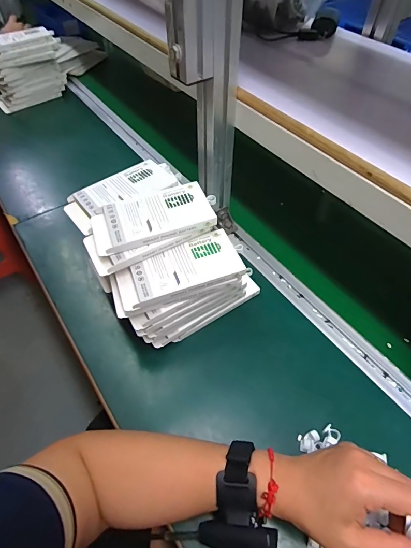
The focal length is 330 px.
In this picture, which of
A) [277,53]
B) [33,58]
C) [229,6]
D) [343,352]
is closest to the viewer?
[229,6]

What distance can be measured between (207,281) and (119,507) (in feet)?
0.80

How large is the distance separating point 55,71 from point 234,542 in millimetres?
1008

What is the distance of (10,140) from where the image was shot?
0.81 meters

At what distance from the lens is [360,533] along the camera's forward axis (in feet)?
0.86

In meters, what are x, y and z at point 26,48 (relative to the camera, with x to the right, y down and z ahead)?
(-0.414, -0.521, 0.770)

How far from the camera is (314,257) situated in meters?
0.65

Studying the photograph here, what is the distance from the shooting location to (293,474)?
0.29 meters

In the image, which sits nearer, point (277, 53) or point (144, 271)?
point (144, 271)

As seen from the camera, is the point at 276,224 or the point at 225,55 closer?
the point at 225,55

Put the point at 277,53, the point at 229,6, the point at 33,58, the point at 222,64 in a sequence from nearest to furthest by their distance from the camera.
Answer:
the point at 229,6 → the point at 222,64 → the point at 277,53 → the point at 33,58

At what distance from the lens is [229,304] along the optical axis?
47.9cm

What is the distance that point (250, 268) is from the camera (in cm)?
52.5

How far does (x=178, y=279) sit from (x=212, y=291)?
0.05m

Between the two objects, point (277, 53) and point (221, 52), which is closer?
point (221, 52)

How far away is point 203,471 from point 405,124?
0.58m

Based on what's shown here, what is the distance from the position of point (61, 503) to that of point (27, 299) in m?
1.26

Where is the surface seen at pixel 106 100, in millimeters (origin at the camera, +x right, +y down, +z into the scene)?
(-263, -464, 888)

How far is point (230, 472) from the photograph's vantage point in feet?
0.99

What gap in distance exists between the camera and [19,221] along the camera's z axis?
0.60 m

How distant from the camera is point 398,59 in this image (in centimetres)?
53.0

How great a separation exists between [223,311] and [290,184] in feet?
0.99

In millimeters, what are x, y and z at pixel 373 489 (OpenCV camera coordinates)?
(128, 164, 254)
